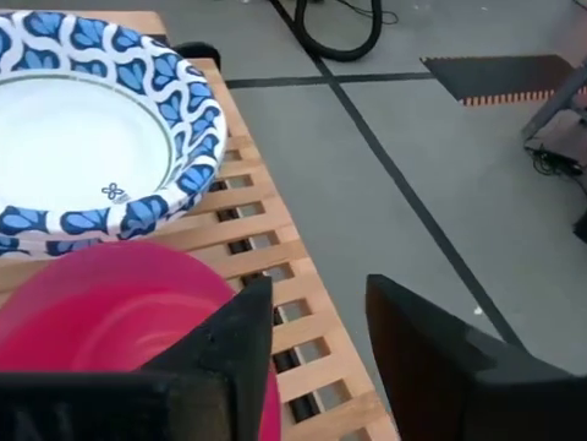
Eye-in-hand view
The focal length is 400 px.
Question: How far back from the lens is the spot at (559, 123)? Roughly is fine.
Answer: Around 249cm

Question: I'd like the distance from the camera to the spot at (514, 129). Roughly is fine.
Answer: Around 243cm

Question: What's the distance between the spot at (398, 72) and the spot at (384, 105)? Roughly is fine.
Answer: Around 40cm

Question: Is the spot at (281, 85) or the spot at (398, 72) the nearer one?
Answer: The spot at (281, 85)

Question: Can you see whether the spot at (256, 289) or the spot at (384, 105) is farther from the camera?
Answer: The spot at (384, 105)

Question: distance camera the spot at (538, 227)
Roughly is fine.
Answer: Around 192cm

